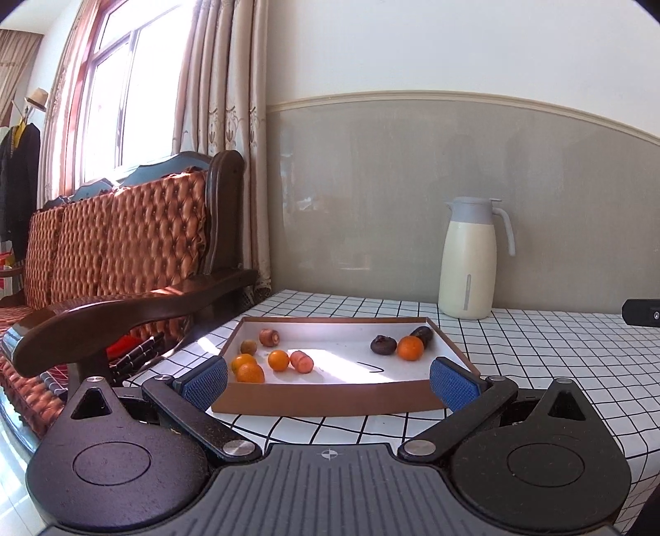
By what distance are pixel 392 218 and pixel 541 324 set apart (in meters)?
0.461

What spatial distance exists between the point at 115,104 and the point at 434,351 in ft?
5.929

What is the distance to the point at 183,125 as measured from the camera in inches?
32.30

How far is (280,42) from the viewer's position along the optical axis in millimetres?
760

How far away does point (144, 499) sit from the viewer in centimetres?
3.8

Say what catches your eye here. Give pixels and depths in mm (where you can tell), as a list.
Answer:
- box (326, 401): 330 mm
- wooden sofa (124, 248): 818 mm
- bright window (124, 95)

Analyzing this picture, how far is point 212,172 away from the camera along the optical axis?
72.2 cm

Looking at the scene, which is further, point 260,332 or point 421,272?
point 421,272

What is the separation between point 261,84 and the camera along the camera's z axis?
755 millimetres

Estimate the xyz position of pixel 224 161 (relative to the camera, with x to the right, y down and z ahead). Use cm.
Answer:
(-27.5, -32.2, 72.6)

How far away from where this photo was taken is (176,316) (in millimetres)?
548

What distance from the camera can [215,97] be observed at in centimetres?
76.3

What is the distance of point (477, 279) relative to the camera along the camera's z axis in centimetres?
61.4

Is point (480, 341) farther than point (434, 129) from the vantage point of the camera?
No

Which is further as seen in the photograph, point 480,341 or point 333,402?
point 480,341

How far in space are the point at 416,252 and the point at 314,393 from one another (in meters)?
0.554

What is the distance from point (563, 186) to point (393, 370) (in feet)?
2.211

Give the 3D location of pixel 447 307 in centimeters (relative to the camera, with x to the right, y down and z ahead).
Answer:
(26.7, 5.1, 66.7)
